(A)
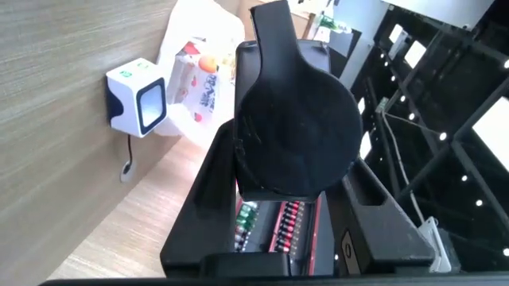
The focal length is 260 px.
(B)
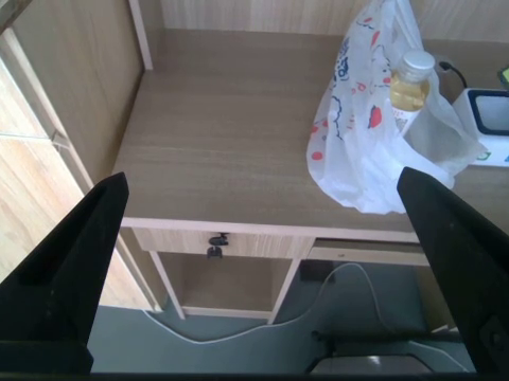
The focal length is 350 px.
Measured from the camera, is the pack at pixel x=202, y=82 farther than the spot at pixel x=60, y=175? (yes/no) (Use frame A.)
yes

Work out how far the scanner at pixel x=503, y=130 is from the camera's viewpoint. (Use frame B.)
53.4 centimeters

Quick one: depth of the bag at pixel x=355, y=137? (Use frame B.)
46.5 centimeters

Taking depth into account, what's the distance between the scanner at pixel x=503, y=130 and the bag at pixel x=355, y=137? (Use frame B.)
23.6 centimeters

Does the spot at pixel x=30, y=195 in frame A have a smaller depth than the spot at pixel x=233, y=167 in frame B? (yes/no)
yes

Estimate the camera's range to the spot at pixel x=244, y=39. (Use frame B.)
71.7 centimeters

